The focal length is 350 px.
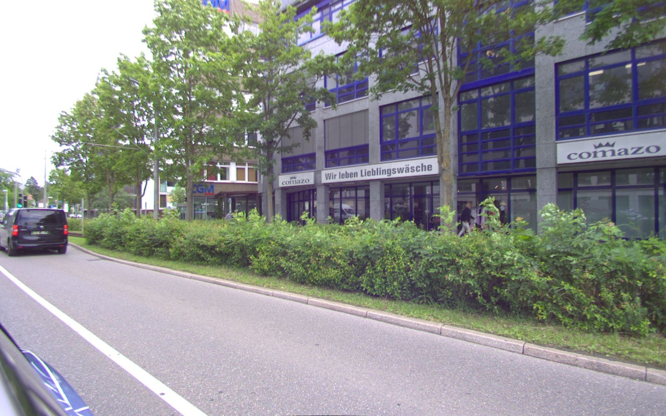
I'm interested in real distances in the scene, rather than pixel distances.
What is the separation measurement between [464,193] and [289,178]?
33.5ft

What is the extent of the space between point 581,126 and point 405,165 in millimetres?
6725

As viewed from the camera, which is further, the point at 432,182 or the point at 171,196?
the point at 171,196

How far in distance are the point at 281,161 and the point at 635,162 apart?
17.4 meters

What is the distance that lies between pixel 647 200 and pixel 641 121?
12.4 ft

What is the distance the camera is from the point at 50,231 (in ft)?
43.0

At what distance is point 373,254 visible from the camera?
5760 mm

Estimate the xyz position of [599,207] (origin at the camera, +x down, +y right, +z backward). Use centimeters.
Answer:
(4, 1082, -1381)

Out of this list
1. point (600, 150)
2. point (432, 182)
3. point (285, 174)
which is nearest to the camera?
point (600, 150)

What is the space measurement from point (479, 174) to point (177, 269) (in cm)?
1226

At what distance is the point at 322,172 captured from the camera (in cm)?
1961

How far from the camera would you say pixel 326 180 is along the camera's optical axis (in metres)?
19.5

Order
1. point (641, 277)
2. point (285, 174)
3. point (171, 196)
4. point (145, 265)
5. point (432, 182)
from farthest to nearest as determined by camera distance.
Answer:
point (171, 196) → point (285, 174) → point (432, 182) → point (145, 265) → point (641, 277)

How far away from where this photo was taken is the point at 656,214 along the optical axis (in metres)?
13.0

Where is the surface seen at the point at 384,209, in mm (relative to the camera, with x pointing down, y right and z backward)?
(127, 2894, -17641)

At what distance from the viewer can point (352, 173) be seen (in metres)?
18.3

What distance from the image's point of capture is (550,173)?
41.4 feet

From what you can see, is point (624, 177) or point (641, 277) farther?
point (624, 177)

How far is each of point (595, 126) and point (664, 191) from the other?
4.01 m

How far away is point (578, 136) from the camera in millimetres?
12177

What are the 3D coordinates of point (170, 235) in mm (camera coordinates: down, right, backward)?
(862, -4931, -10837)

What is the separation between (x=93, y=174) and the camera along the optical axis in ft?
118
